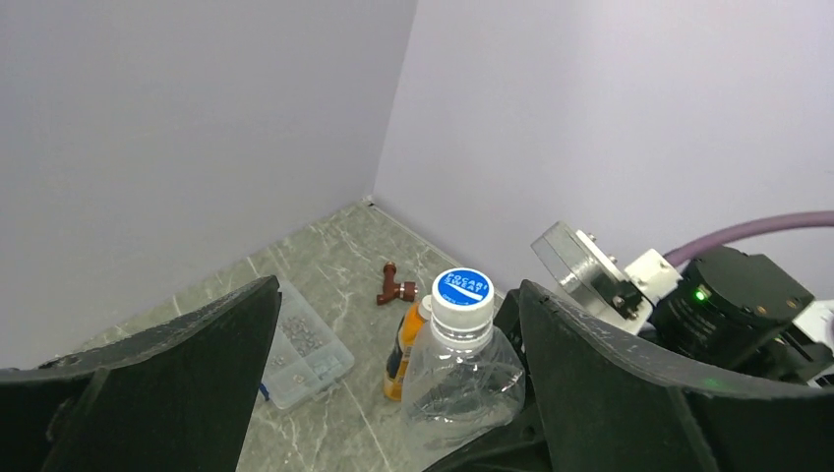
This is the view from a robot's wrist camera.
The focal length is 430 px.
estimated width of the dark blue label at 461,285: 24 mm
